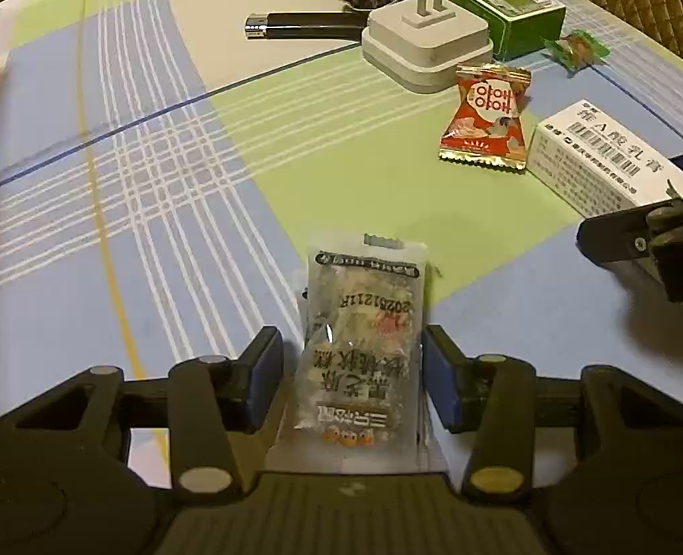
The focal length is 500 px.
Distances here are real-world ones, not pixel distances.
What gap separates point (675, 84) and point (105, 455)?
358 millimetres

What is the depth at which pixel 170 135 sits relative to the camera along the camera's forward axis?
24.5 cm

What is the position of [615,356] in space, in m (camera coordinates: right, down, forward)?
(0.102, 0.032, 0.166)

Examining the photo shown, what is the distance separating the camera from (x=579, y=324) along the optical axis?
0.175 metres

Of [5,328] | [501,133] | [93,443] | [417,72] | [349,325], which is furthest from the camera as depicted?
[417,72]

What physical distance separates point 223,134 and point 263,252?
8.0 centimetres

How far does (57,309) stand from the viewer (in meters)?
0.188

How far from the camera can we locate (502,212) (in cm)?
20.7

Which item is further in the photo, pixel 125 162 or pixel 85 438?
pixel 125 162

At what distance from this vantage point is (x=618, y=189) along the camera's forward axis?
0.576 feet

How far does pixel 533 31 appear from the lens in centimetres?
26.3

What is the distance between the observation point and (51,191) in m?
0.226

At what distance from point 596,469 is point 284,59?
0.278 m

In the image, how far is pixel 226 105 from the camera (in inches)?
10.08

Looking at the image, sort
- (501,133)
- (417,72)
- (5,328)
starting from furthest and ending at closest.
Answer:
(417,72) → (501,133) → (5,328)

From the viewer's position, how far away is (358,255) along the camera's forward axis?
0.528ft

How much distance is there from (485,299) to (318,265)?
0.068 meters

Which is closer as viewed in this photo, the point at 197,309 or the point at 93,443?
the point at 93,443

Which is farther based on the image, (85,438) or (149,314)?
(149,314)

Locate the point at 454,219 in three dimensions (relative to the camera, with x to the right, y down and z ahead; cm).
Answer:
(4.8, -2.4, 20.6)

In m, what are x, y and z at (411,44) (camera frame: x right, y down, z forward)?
(0.037, -0.122, 0.241)

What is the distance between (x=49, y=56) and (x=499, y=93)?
1.047 ft

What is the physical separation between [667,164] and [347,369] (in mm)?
161
